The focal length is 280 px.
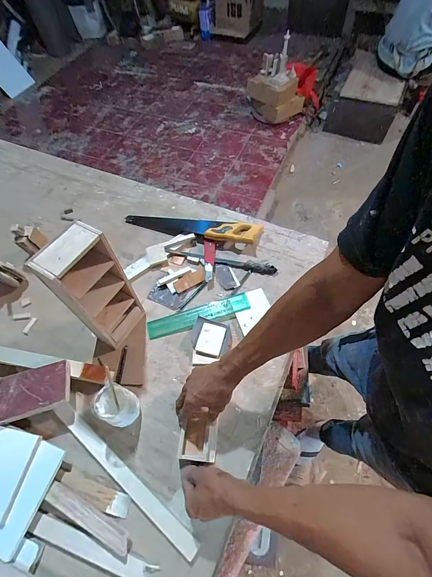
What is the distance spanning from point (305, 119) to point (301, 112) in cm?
6.2

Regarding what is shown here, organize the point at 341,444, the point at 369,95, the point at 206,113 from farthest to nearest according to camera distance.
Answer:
the point at 206,113
the point at 369,95
the point at 341,444

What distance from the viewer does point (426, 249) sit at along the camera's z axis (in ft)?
0.797

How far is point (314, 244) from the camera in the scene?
31.20 inches

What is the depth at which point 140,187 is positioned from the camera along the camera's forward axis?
3.237 ft

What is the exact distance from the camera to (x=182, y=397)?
530mm

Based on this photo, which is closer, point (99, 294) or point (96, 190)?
point (99, 294)

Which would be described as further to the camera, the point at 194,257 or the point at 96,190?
the point at 96,190

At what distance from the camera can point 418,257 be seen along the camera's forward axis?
251 mm

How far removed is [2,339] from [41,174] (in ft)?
2.193

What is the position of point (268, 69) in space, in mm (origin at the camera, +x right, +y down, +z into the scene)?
(355, -1489, 1922)

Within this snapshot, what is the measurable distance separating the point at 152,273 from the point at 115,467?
0.447 meters

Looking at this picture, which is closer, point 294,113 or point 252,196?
point 252,196

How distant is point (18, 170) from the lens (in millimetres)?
1103

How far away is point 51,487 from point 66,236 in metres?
0.451

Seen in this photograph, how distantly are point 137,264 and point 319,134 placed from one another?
1.926m

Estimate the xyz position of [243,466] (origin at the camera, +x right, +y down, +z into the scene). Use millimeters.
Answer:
(51, 337, 537)

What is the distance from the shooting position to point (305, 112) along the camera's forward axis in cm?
211.6

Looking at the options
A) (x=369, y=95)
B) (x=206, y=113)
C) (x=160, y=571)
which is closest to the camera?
(x=160, y=571)

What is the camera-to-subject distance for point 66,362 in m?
0.604

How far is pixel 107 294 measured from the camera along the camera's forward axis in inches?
23.15

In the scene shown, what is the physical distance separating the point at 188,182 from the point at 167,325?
1.436 metres

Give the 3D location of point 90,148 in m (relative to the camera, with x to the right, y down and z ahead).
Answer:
(-1.020, -1.134, 2.299)
